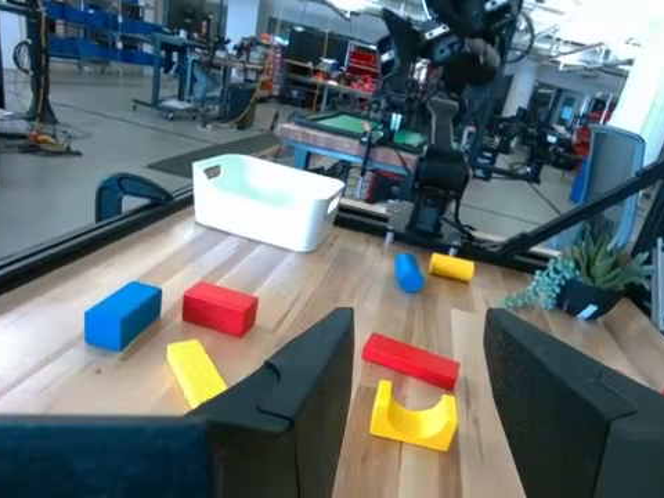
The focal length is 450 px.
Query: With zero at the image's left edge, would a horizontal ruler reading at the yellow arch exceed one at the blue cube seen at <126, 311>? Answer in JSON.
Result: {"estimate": "yes"}
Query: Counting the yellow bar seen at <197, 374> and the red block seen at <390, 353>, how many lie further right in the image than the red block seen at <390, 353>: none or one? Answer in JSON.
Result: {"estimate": "none"}
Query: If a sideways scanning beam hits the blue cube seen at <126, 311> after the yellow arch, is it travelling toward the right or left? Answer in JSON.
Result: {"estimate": "left"}
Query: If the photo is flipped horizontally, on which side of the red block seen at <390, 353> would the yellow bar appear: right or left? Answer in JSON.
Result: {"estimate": "right"}
